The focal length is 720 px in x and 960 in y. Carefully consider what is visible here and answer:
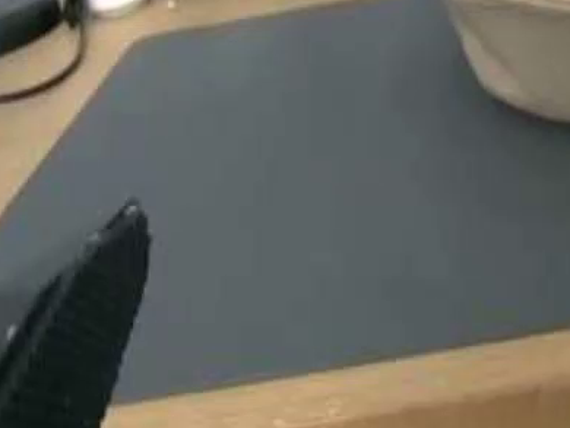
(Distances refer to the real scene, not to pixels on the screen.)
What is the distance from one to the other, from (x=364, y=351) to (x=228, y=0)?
440 mm

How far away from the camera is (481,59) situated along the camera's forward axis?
0.345m

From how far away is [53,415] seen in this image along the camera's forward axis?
9.4cm

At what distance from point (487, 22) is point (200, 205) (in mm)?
151

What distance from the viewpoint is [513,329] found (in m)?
0.237

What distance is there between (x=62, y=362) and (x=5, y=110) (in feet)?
1.568

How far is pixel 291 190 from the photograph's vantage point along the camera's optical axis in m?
0.347

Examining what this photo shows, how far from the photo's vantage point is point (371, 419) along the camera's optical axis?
0.740ft

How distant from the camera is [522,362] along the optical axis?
223mm

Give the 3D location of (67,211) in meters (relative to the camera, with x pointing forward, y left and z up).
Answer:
(0.382, 0.106, 0.002)

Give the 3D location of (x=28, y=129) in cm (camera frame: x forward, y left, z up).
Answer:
(49.9, 16.5, 4.3)

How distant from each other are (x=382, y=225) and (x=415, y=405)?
0.090 metres

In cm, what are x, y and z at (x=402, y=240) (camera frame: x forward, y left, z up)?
(29.2, -5.0, -0.8)

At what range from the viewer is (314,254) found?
300 millimetres

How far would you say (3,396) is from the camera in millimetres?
85

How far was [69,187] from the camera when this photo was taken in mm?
402

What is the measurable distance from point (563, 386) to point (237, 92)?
287mm
